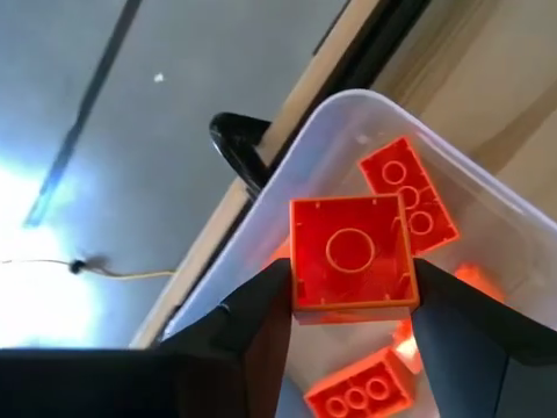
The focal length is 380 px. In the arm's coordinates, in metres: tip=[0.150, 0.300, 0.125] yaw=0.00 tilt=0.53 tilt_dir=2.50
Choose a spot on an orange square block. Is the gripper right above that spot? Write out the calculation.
Orange square block: pixel (352, 256)
Where the gripper would land: (355, 278)
Error right in the image ≈ 0.002 m
Error up in the image ≈ 0.008 m
Image right, in the arm's axes = (cos(yaw), sin(yaw)) = (cos(0.00), sin(0.00)) = (1.000, 0.000)
Image up, in the arm's axes = (-sin(yaw), cos(yaw)) = (0.000, 1.000)
Move = error right × image right + error up × image up = 0.002 × (1.000, 0.000) + 0.008 × (0.000, 1.000) = (0.002, 0.008) m
Target = tip + move = (0.150, 0.300) + (0.002, 0.008) = (0.152, 0.308) m
Distance to move = √(0.002² + 0.008²) = 0.008 m
Lined up (within 0.02 m)? 0.008 < 0.02, so yes
